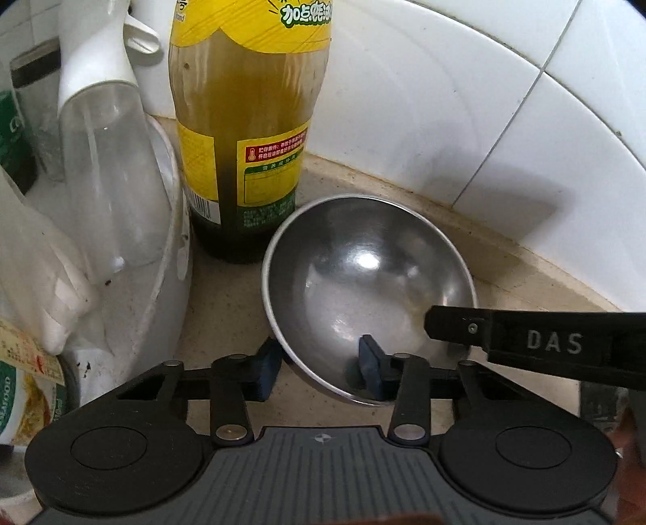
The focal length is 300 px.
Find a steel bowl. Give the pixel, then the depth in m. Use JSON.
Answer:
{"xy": [362, 279], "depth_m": 0.169}

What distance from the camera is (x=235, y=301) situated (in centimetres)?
16.9

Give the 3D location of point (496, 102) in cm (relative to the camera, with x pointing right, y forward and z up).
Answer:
(9.2, 12.8, 9.3)

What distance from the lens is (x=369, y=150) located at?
0.182 metres

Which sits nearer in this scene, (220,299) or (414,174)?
(220,299)

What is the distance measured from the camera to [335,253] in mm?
166

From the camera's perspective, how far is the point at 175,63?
7.6 centimetres

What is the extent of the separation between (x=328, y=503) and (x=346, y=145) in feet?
0.620

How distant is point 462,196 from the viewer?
189mm

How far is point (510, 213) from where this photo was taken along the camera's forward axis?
185 mm

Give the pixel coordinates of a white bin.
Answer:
(168, 283)

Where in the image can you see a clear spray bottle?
(109, 182)

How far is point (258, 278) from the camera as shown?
0.589 ft

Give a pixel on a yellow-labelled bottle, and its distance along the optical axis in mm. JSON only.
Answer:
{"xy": [241, 162], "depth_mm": 113}

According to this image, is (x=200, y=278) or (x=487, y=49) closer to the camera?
(x=487, y=49)

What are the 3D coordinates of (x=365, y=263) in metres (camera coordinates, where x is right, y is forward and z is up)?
(0.019, 0.170, 0.003)

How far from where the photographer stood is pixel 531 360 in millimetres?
86

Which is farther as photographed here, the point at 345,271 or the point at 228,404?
the point at 345,271

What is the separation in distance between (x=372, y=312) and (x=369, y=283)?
17mm

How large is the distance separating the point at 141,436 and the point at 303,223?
12.1cm

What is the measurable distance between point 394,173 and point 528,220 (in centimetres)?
10.8
